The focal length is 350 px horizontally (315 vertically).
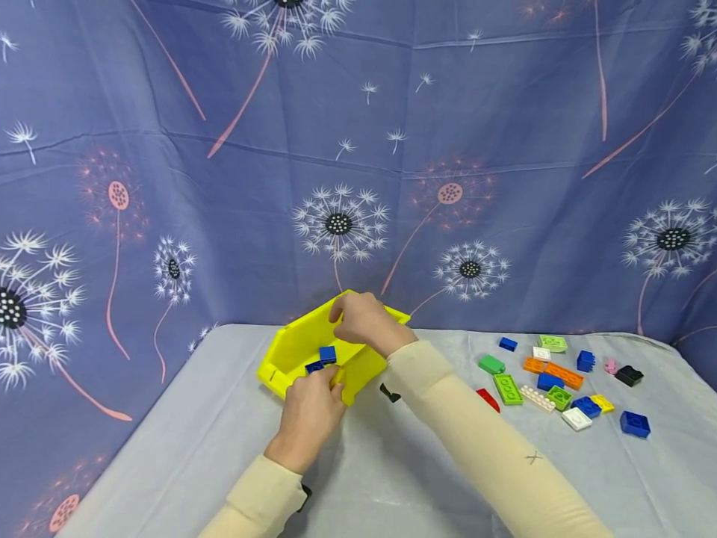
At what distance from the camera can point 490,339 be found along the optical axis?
74.8cm

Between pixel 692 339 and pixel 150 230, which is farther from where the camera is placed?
pixel 692 339

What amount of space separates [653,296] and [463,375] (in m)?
0.45

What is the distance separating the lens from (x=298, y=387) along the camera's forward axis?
18.67 inches

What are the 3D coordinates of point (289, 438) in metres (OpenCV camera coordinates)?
(-0.083, 0.227, 0.423)

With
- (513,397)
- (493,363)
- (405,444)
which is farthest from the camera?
(493,363)

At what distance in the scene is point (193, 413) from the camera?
60.5 centimetres

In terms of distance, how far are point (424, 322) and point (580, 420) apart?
0.35 metres

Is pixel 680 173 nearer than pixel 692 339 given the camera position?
Yes

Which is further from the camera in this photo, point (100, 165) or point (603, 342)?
point (603, 342)

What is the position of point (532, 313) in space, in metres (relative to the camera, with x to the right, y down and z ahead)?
(0.383, 0.108, 0.743)

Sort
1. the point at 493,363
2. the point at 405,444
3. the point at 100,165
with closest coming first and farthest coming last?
the point at 100,165, the point at 405,444, the point at 493,363

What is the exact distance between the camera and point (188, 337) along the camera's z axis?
2.387 feet

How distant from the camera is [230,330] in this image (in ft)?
2.78

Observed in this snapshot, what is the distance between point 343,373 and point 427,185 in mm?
372

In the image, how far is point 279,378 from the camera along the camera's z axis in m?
0.62

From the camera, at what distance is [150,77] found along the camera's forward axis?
535 mm

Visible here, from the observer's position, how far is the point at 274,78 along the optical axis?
20.40 inches

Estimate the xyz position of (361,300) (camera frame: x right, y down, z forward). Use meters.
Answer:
(0.005, 0.050, 0.492)

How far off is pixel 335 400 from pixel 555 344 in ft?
1.65

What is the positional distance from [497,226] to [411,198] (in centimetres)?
17.3

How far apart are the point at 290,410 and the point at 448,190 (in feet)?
1.49

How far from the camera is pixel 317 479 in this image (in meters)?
0.50
